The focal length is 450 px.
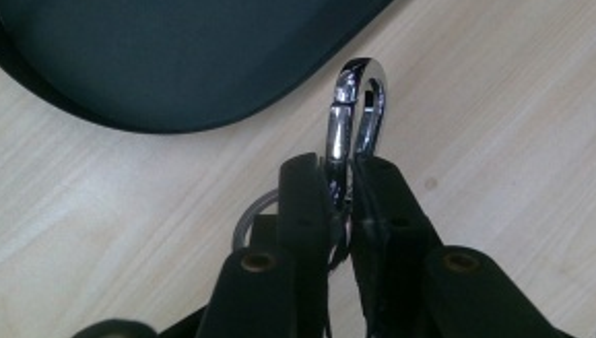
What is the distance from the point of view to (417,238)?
7.8cm

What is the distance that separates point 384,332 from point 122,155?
0.477 ft

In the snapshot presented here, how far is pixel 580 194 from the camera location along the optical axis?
22.1 centimetres

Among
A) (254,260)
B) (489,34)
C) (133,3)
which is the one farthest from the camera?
(489,34)

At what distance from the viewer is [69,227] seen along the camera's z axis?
0.626ft

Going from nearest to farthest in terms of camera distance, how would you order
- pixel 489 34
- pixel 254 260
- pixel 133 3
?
pixel 254 260 → pixel 133 3 → pixel 489 34

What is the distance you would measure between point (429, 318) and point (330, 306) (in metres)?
0.141

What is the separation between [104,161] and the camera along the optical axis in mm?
190

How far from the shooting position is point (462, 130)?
0.688ft

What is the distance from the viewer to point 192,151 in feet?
0.638

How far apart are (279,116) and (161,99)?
0.051 metres

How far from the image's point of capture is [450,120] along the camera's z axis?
0.208 m

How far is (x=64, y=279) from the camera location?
0.193m

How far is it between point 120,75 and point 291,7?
7.9 cm

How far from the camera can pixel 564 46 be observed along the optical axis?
21.2 cm

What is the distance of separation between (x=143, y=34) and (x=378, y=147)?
0.114m

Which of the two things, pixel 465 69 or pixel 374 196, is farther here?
pixel 465 69

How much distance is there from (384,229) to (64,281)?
16.7cm

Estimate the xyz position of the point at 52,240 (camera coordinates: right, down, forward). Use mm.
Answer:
(-105, 31, 190)

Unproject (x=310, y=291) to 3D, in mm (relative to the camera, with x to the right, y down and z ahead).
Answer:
(2, 22, 81)

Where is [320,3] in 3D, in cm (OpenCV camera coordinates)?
(1.0, -7.3, 19.5)

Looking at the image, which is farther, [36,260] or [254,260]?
[36,260]
